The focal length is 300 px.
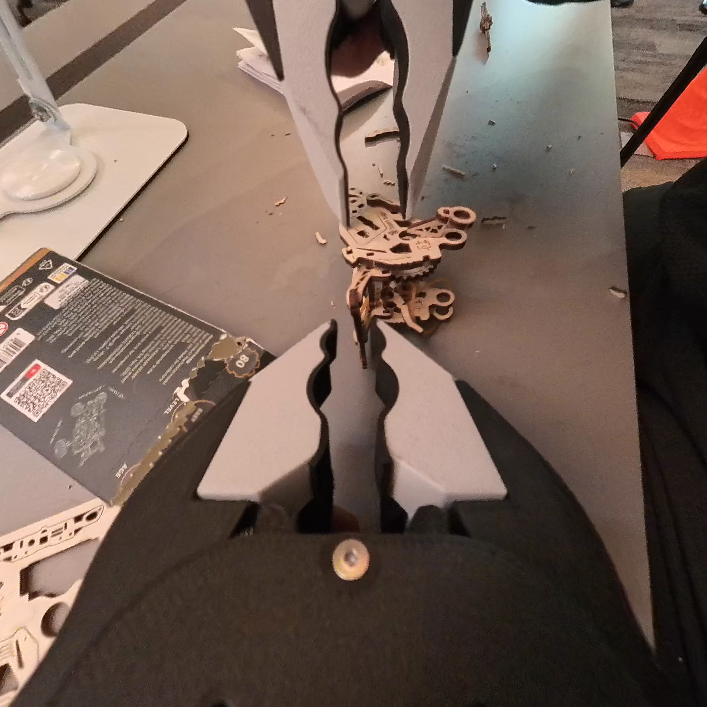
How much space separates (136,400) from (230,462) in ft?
0.371

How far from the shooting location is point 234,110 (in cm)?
30.8

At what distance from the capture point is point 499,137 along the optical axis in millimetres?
272

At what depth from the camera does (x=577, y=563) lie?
5.2 cm

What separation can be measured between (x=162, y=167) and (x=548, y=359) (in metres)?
0.354

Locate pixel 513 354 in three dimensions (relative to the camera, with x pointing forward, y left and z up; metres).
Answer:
(0.183, -0.099, -0.001)

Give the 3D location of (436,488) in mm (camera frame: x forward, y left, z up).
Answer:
(64, -18, -29)

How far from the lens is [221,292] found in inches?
8.28

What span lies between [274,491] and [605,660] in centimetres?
5.7

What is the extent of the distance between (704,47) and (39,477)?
1.133m

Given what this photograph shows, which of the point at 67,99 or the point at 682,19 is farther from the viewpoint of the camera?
the point at 682,19

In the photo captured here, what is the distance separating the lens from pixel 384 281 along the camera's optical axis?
0.509 feet

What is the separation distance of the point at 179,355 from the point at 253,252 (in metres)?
0.104

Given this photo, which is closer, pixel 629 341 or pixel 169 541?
pixel 169 541

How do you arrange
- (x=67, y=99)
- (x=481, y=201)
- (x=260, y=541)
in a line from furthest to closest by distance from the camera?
1. (x=67, y=99)
2. (x=481, y=201)
3. (x=260, y=541)

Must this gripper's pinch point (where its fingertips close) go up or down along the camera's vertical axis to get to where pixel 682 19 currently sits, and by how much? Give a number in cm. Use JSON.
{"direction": "up", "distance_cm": 197.3}

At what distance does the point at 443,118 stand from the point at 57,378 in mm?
368

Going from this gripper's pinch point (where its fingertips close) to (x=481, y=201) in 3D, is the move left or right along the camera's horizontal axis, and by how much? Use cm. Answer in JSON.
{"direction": "right", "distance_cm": 10.3}

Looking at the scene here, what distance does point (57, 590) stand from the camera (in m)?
0.140

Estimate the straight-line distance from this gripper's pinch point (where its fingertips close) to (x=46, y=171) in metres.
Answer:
0.321

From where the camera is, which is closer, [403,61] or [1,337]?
[403,61]

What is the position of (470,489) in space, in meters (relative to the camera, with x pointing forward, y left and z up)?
(0.064, -0.025, -0.029)

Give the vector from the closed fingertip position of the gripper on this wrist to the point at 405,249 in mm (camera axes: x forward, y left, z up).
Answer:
(2, -27, 38)

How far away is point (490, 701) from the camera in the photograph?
3.6cm

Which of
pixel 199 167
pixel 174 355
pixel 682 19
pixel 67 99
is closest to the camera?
pixel 174 355

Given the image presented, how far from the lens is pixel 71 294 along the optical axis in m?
0.182

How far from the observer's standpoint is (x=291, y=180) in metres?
0.259
